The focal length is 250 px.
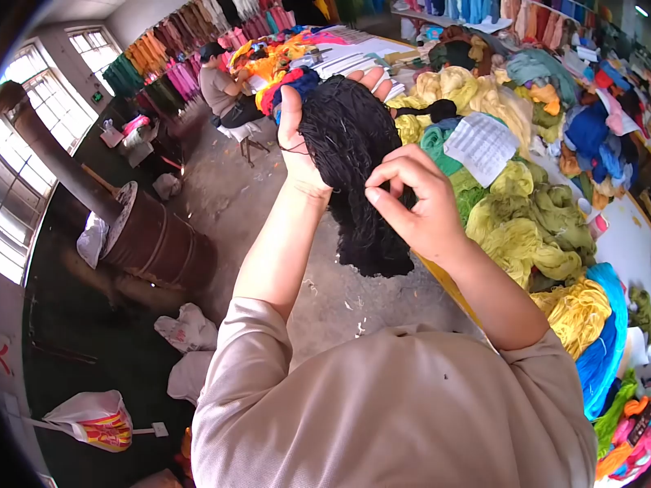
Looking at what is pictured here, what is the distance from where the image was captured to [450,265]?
240 mm

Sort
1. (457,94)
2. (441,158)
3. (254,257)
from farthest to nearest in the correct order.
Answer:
(457,94), (441,158), (254,257)

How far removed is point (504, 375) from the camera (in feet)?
0.616

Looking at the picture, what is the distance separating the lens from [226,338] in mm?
280

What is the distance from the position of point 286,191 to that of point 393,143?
14.2 centimetres

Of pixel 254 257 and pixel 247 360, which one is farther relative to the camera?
pixel 254 257

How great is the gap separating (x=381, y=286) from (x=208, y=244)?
1.441m

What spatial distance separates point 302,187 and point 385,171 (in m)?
0.106

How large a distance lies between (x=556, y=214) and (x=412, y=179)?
753 mm

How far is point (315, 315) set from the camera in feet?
4.977

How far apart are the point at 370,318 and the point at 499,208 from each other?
1005 millimetres

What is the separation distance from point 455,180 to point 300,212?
0.601 meters

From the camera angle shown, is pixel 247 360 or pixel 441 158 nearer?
pixel 247 360

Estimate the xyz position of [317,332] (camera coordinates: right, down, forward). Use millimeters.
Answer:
(-50, 519, 1414)

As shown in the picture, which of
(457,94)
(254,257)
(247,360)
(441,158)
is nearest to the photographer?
(247,360)

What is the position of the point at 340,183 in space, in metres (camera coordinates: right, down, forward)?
(0.016, -0.069, 0.282)

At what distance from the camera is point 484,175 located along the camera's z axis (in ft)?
2.095

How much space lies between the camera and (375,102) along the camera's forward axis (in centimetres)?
24.8

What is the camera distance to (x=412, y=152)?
0.230 meters

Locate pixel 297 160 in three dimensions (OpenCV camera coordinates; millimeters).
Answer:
(-33, -96, 275)

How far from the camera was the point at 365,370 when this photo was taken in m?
0.236

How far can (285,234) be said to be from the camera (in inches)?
12.15
